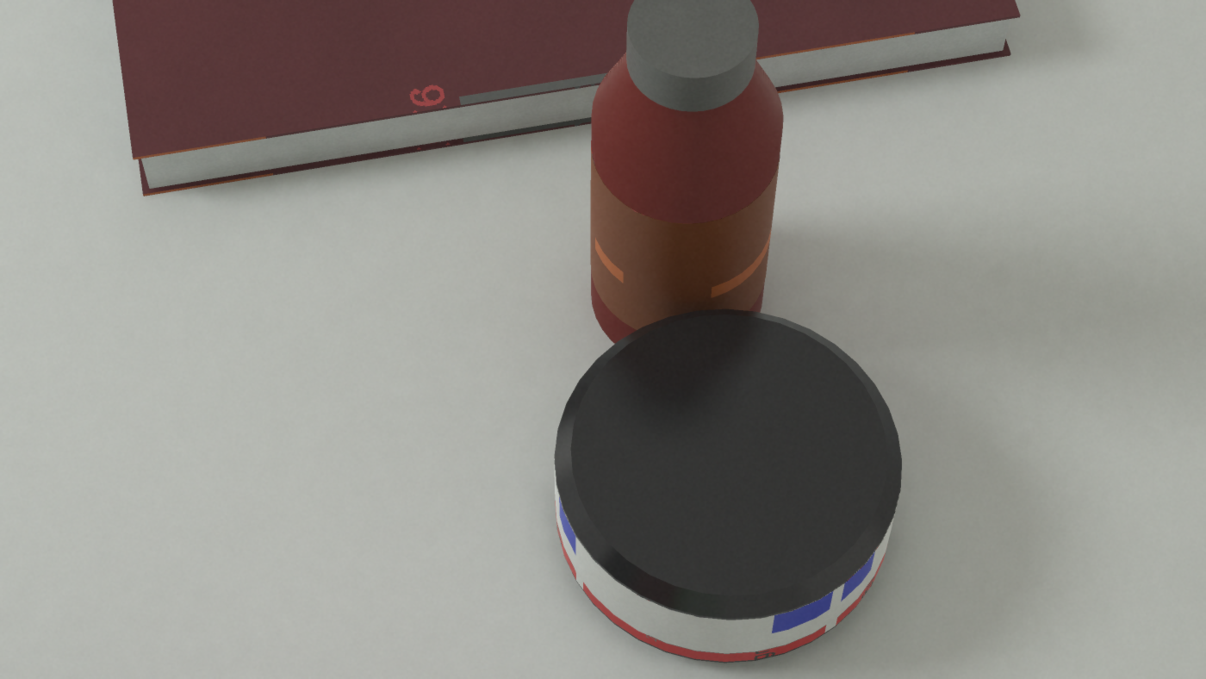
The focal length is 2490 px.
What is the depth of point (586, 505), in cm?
59.7
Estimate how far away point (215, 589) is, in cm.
62.3
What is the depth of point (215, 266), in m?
0.671
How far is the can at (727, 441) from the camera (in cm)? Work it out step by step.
Real span ≈ 8.8 cm
Edges: (727, 309), (727, 662)
Span in pixels = 662 - 309 = 353 px
Depth = focal length × real span / span in pixels = 2490 × 8.8 / 353 = 62.1 cm
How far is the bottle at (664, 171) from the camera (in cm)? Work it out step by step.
Real span ≈ 4.5 cm
Edges: (591, 171), (777, 171)
Span in pixels = 777 - 591 = 186 px
Depth = focal length × real span / span in pixels = 2490 × 4.5 / 186 = 60.2 cm
